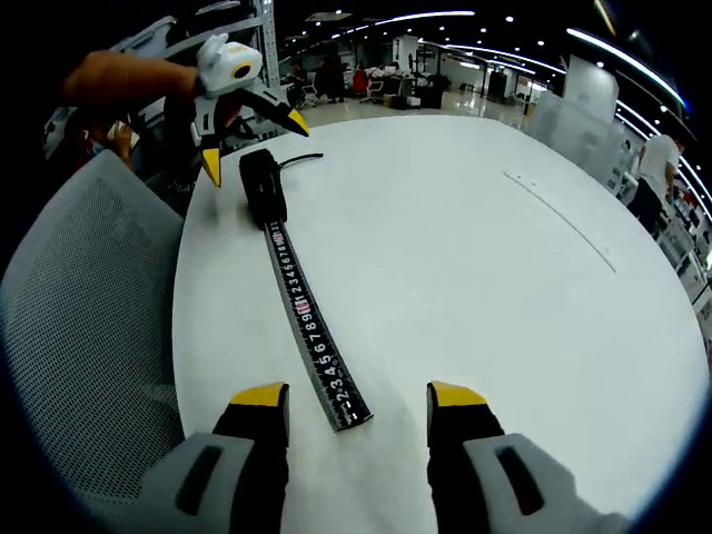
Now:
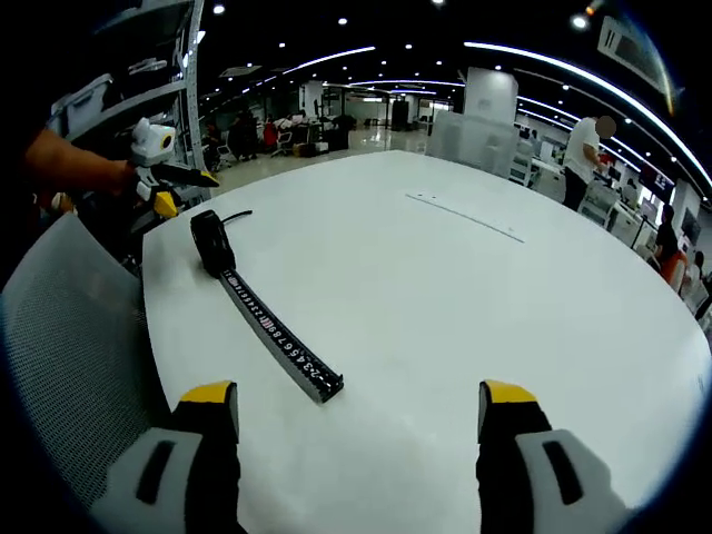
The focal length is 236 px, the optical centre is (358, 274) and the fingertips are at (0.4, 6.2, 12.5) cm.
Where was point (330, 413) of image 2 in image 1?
[346, 443]
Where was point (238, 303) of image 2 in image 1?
[276, 268]
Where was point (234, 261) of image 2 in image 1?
[285, 213]
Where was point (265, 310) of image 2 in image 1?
[305, 289]
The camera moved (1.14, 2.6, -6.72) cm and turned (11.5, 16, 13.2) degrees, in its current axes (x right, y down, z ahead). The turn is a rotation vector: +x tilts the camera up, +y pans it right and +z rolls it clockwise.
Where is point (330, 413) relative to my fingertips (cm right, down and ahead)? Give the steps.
Same point in image 1: (346, 443)
Lens distortion: too large to triangulate
Depth by eye: about 16.8 cm
Right of the camera: about -2.3 cm
Down from the camera: about 11.4 cm
From the fingertips = (right, down, depth) - fingertips = (-2.3, 11.4, 16.8) - (0.4, 6.2, 12.5) = (-2.7, 5.2, 4.3) cm
Between the fingers? no
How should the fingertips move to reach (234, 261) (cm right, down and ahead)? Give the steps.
Same point in image 1: (285, 213)
Lens distortion: too large to triangulate
Depth by eye: about 30.6 cm
Right of the camera: about -18.0 cm
Down from the camera: about -1.8 cm
From the fingertips = (right, down, depth) - fingertips = (-18.0, -1.8, 30.6) - (0.4, 6.2, 12.5) = (-18.4, -8.0, 18.1) cm
Between the fingers? no
